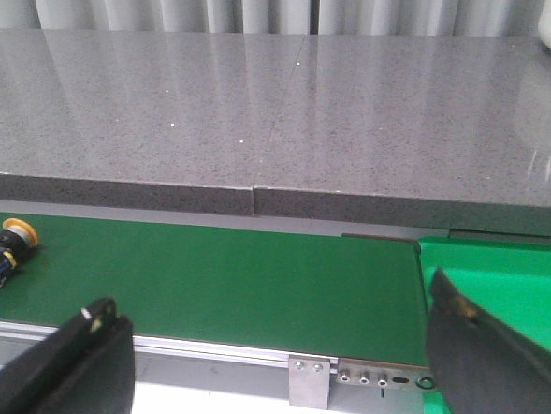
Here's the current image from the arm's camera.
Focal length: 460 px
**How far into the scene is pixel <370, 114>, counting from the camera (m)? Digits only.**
0.677

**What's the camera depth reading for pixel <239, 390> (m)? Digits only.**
0.424

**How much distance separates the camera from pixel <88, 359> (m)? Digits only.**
0.093

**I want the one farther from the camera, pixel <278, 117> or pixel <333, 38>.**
pixel <333, 38>

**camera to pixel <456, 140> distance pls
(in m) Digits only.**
0.605

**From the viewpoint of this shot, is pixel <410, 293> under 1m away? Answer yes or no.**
yes

